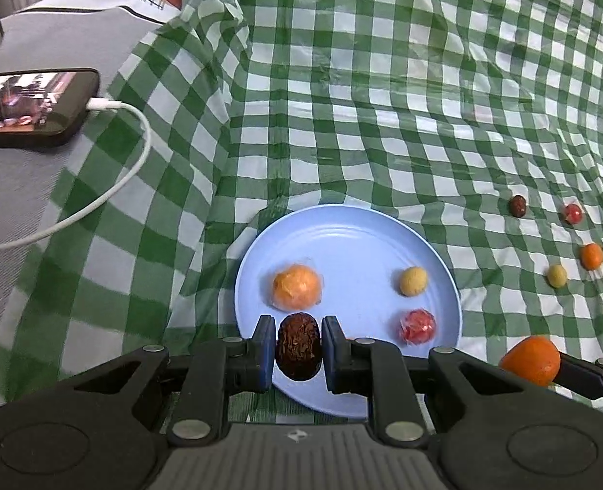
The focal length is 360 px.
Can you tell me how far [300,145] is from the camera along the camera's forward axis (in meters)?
0.428

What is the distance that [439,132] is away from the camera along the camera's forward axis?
487mm

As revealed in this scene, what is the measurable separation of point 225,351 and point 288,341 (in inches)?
1.59

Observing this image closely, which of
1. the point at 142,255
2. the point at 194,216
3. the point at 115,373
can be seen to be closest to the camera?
the point at 115,373

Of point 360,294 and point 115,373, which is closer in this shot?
point 115,373

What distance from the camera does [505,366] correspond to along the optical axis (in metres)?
0.164

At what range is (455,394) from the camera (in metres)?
0.071

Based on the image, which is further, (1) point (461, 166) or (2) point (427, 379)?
(1) point (461, 166)

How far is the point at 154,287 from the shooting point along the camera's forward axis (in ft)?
0.732

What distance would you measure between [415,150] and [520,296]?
0.233m

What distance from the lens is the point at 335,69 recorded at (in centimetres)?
50.6

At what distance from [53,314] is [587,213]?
0.652 m

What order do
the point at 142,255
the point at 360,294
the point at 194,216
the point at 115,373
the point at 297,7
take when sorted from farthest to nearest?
the point at 297,7, the point at 360,294, the point at 194,216, the point at 142,255, the point at 115,373

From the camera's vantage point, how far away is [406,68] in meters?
0.507

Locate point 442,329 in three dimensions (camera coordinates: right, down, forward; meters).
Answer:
(0.127, 0.077, 0.303)

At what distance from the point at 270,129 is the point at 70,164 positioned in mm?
281

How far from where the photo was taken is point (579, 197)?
1.514ft

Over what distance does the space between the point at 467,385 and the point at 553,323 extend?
0.360m

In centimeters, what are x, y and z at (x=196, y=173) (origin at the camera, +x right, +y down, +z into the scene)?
(-9.4, -6.4, 31.1)

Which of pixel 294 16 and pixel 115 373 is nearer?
pixel 115 373

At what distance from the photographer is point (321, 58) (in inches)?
19.61

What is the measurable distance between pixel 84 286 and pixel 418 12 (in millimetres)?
566

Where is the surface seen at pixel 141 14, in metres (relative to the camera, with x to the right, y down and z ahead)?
(-0.167, -0.239, 0.295)
